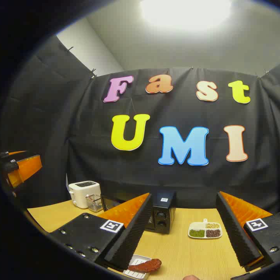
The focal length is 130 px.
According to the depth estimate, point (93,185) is 735 mm from the camera.
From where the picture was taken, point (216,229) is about 335 mm away.
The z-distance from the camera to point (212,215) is 493 mm.
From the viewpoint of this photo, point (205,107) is 754 mm away.
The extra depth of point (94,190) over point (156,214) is 312 mm.
